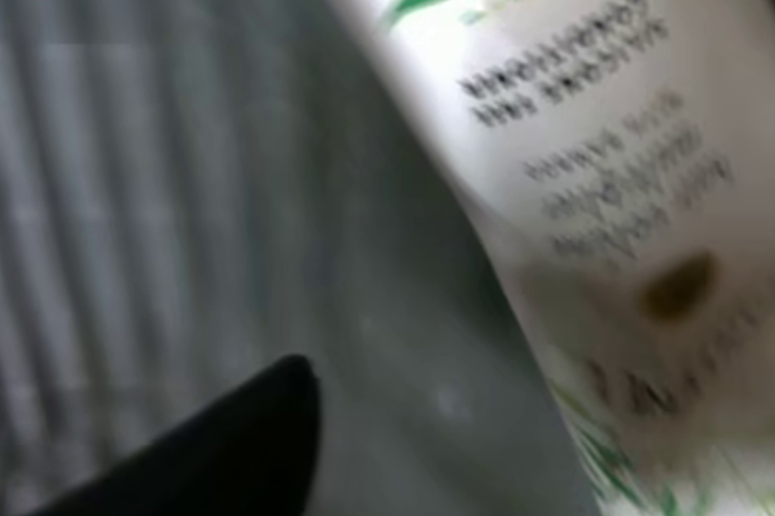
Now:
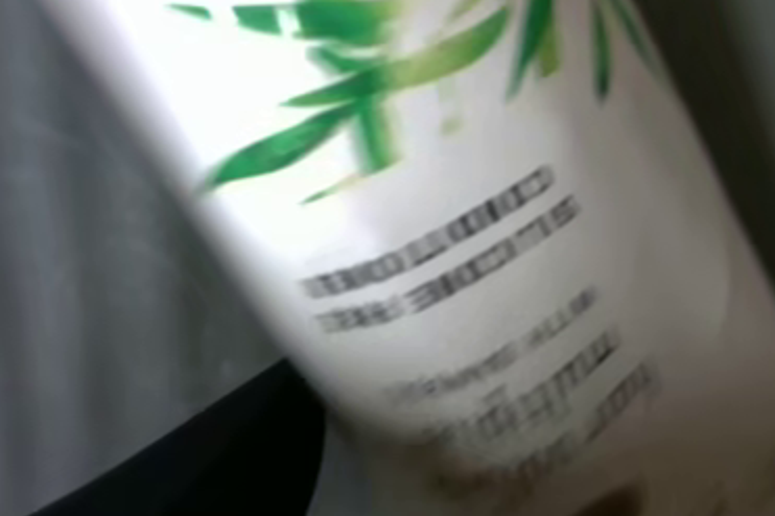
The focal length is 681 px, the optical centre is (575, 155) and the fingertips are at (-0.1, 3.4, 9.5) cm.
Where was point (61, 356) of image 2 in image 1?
[226, 195]
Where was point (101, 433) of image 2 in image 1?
[260, 255]
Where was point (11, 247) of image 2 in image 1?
[184, 110]
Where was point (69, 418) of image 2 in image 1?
[235, 244]
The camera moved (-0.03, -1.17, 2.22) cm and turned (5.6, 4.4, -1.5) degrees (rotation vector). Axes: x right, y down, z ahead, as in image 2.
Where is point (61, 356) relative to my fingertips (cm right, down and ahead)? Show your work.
Same point in image 1: (226, 195)
Lens distortion: small
Corrected for the turn = (226, 195) rotated by (-5.6, -4.4, 1.5) degrees = (151, 255)
Shift in y = 255 - 356 = -101 px
Pixels from centre = 255 - 155 = 100 px
Depth = (focal length × move down - pixels from centre × move ahead) / shift = (681 × (-1.17) - 100 × 2.22) / (-101) = (-796.77 - 222) / (-101) = -1018.77 / (-101) = 10.1 cm
Right of the camera = (x - centre x) × depth / focal length = (61 - 575) × 10.1 / 681 = -7.6 cm
Down from the camera = (y - centre y) × depth / focal length = (356 - 155) × 10.1 / 681 = 3.0 cm
Offset = (right, down, depth) - fingertips = (-7.6, 3.0, 10.1) - (-0.1, 3.4, 9.5) = (-7.5, -0.4, 0.6) cm
Between the fingers? no
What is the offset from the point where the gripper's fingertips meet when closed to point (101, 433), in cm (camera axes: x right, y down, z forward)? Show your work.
Same point in image 1: (260, 255)
Lens distortion: small
Corrected for the turn = (260, 255) rotated by (-5.6, -4.4, 1.5) degrees = (183, 320)
Shift in y = 320 - 433 = -113 px
Pixels from centre = 320 - 155 = 165 px
Depth = (focal length × move down - pixels from centre × move ahead) / shift = (681 × (-1.17) - 165 × 2.22) / (-113) = (-796.77 - 366.3) / (-113) = -1163.07 / (-113) = 10.3 cm
Right of the camera ≈ -7.3 cm
Down from the camera ≈ 4.3 cm
Offset = (right, down, depth) - fingertips = (-7.3, 4.3, 10.3) - (-0.1, 3.4, 9.5) = (-7.2, 0.9, 0.8) cm
Between the fingers? no
